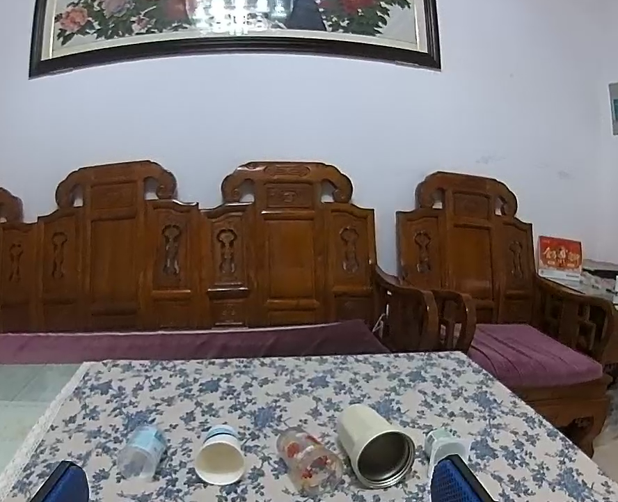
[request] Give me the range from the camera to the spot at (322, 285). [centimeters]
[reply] 169.6 centimeters.
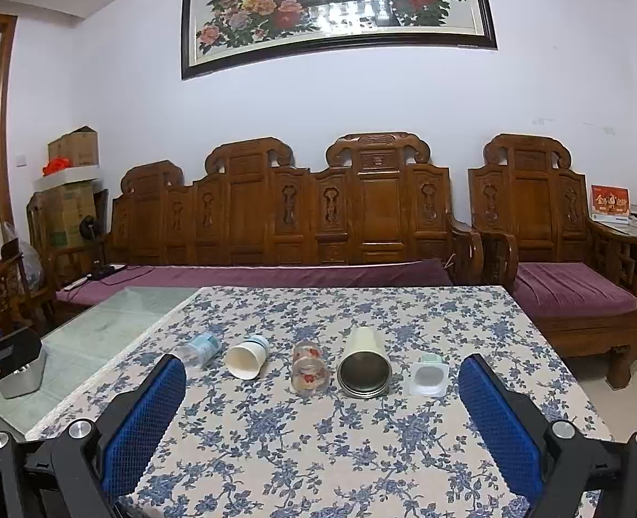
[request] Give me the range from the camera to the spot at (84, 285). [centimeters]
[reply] 155.8 centimeters.
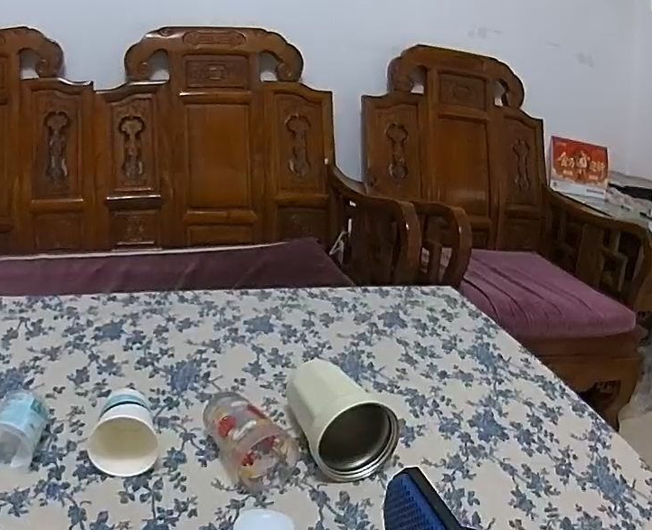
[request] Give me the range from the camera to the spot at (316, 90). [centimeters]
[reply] 164.3 centimeters.
